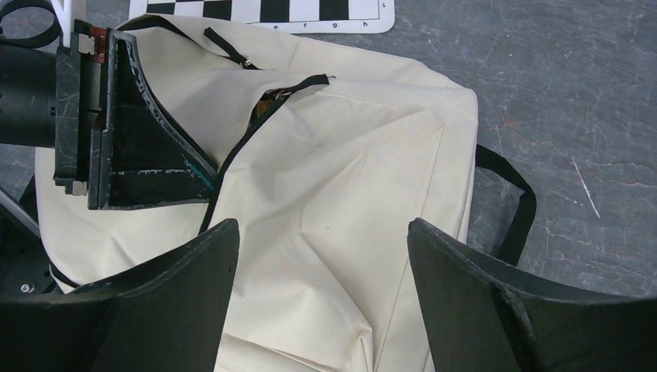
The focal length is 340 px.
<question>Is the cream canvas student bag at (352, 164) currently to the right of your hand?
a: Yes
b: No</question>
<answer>a</answer>
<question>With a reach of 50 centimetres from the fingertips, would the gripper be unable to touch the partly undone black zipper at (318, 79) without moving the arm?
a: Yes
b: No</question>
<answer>b</answer>
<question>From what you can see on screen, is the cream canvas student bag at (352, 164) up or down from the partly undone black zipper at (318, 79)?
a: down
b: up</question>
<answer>a</answer>
